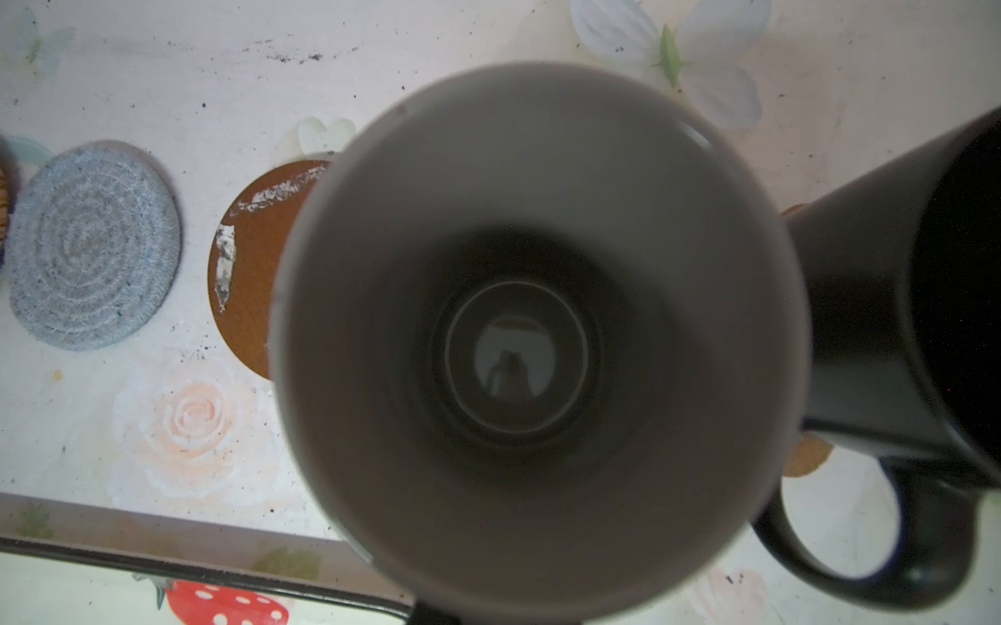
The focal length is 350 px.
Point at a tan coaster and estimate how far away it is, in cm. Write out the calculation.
Pixel: (252, 233)
Edges: (230, 347), (283, 165)
Span in the image = √((283 - 230)² + (347 - 165)²) = 190 px
Actual span ≈ 9.3 cm
Distance from the camera = focal length · actual span / span in the image = 350 · 9.3 / 190 = 17.1 cm
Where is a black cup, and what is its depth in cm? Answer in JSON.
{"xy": [898, 241], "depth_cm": 7.2}
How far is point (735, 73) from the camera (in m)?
0.179
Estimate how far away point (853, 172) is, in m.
0.172
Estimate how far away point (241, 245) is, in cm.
18.2
